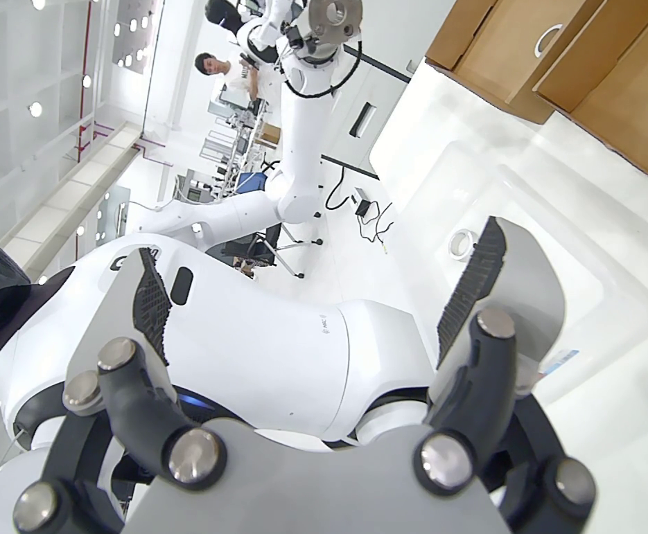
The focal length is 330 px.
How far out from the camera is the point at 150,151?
5923mm

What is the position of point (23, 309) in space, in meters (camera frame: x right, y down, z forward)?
(-0.416, 0.061, 0.451)

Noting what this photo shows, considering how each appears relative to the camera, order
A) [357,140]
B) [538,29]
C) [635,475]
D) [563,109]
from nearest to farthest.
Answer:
[635,475], [563,109], [538,29], [357,140]

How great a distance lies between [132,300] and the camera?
0.100 m

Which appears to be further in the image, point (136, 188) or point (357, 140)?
point (136, 188)

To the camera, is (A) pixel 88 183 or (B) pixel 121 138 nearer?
(A) pixel 88 183

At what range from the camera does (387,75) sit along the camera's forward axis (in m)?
1.021

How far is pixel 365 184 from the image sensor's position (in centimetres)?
301.3

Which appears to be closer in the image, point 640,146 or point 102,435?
point 102,435

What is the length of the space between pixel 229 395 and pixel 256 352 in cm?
6.1

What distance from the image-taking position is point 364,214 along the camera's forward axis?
2.894 m

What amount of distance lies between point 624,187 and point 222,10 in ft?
6.899

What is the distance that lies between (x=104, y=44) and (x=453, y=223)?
6819mm

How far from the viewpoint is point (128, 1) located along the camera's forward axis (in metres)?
4.619

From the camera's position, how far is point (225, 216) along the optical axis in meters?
0.641

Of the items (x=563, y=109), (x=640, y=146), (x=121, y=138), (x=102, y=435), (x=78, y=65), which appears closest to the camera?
(x=102, y=435)

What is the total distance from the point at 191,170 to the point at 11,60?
2800 mm

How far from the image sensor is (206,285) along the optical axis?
485mm

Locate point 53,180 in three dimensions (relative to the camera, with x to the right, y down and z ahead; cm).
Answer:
(-452.6, -141.3, 528.1)

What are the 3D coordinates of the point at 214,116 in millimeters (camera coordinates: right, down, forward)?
(-1949, -2560, 5482)

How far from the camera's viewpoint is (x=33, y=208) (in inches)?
195.11

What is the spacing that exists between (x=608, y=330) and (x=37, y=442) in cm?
59.5

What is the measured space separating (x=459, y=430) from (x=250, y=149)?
390.8cm
